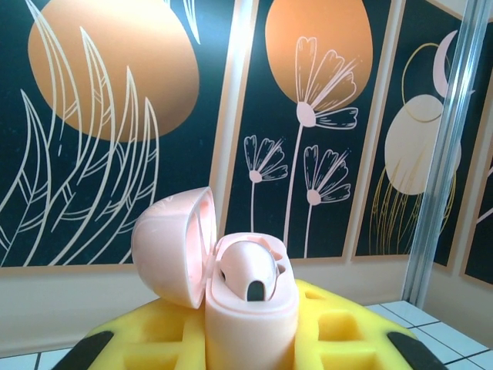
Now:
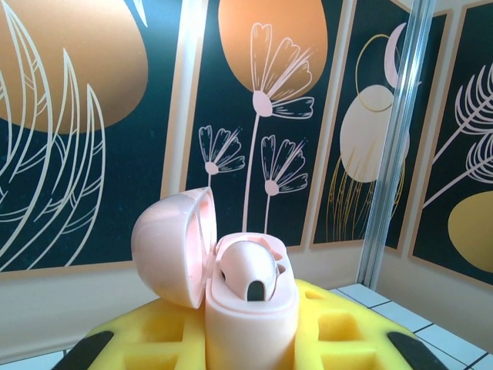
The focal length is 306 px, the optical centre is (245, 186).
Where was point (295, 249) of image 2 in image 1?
[336, 260]
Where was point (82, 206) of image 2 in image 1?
[136, 208]
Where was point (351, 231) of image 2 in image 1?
[396, 245]
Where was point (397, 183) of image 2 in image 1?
[447, 197]
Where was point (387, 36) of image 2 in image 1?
[437, 45]
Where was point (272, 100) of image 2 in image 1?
[315, 111]
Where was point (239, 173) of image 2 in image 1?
[282, 181]
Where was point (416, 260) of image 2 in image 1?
[468, 279]
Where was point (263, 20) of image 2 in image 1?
[308, 34]
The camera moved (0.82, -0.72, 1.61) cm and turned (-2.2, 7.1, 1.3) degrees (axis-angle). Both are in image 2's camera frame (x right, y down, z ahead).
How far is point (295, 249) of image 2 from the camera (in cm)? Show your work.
Match in image 1: (336, 260)
Lens distortion: small
Corrected for the turn = (336, 260) rotated by (2.2, -7.1, -1.3) degrees = (297, 244)
Disparity in y = 244 − 249 = -5 px, too small to triangulate
Estimated depth ≈ 71.8 cm
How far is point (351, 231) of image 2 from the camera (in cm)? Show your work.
Match in image 1: (396, 245)
Lens distortion: small
Corrected for the turn = (396, 245) rotated by (2.2, -7.1, -1.3) degrees = (352, 227)
Disparity in y = 227 − 231 = -4 px, too small to triangulate
Estimated depth ≈ 82.6 cm
